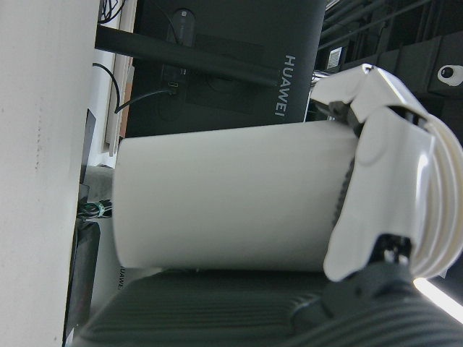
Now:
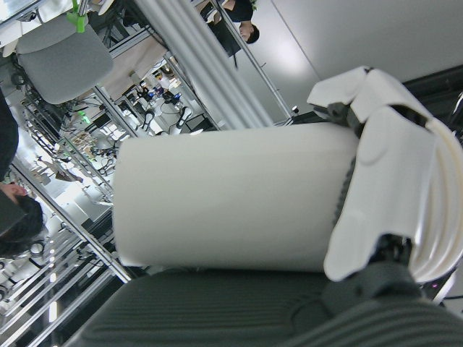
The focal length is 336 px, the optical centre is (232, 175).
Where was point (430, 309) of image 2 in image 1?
on the gripper
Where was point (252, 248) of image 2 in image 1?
moved
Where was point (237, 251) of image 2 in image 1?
moved
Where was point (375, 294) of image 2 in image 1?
on the gripper
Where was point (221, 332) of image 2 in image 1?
on the gripper
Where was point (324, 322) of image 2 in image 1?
on the gripper
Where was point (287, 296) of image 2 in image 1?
on the gripper
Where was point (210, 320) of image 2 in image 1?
on the gripper
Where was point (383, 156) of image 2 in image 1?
moved
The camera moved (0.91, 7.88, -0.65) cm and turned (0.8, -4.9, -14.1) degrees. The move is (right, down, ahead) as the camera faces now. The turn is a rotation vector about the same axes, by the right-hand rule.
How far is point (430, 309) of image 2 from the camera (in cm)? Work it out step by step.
In image 1: it moves with the camera, so can't triangulate
Depth by eye ≈ 6.8 cm
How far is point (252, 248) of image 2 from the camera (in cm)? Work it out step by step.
In image 1: it moved, so can't triangulate
Depth by eye ≈ 10.4 cm
